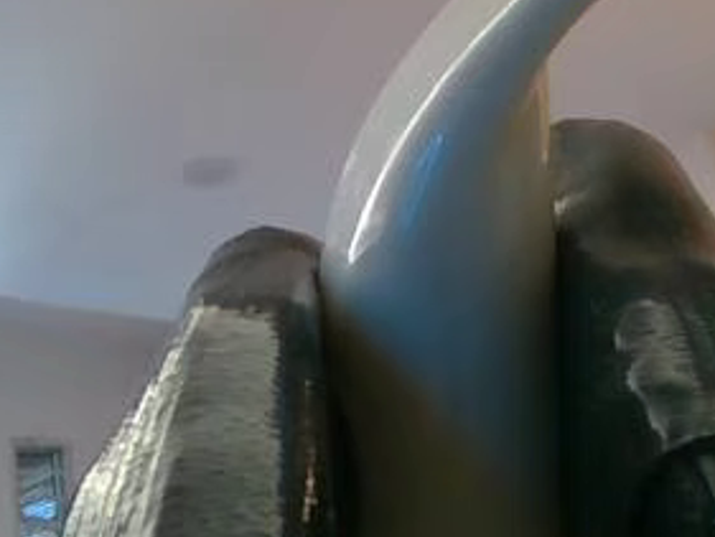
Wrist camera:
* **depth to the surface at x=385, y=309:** 7.4 centimeters
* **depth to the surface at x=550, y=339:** 7.6 centimeters
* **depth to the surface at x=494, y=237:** 7.3 centimeters
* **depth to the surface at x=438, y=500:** 7.8 centimeters
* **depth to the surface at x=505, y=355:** 7.5 centimeters
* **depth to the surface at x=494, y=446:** 7.7 centimeters
